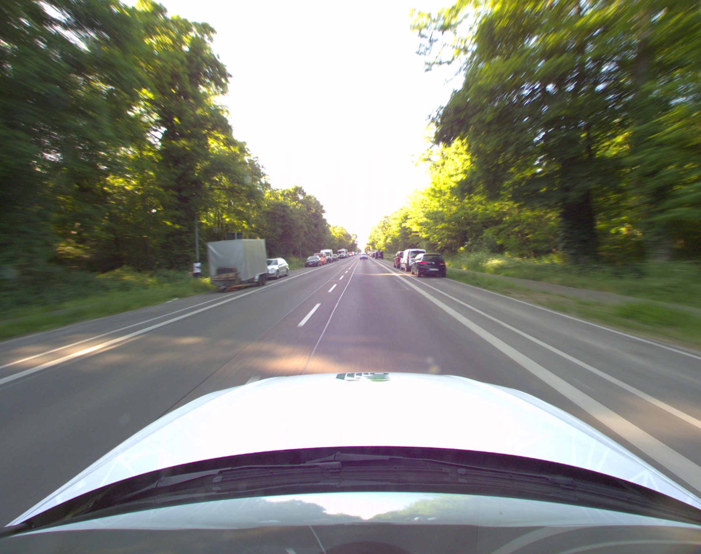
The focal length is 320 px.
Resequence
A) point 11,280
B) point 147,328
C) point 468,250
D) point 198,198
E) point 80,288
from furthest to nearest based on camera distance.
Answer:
point 468,250
point 198,198
point 80,288
point 11,280
point 147,328

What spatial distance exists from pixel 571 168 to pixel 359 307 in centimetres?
1204

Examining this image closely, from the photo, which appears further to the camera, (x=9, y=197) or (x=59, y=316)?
(x=9, y=197)

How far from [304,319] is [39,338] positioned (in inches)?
226

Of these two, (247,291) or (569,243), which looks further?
(569,243)

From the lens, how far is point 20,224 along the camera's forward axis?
1322 cm

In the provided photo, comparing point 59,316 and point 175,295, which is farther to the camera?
point 175,295

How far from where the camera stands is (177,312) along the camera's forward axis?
32.6ft

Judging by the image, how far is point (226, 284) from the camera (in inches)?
601

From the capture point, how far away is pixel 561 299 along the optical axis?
9.78 m

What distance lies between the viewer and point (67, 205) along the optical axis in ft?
62.6

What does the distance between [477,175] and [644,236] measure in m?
7.00

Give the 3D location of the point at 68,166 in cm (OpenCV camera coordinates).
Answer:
(-1186, -462, 1354)

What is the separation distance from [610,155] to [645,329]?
10159 mm

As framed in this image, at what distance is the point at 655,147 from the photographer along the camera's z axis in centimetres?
897

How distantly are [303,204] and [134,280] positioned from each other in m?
59.9

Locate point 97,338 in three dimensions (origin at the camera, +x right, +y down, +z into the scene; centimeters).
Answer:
(-522, 122, 696)

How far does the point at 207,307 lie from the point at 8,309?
7635 mm

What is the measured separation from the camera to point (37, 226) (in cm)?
1332

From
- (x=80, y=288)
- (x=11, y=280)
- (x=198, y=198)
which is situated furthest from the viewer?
(x=198, y=198)

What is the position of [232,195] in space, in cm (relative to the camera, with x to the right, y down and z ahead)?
(-931, -648, 2549)

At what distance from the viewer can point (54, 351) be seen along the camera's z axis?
6.14m

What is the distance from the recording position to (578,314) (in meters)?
7.74
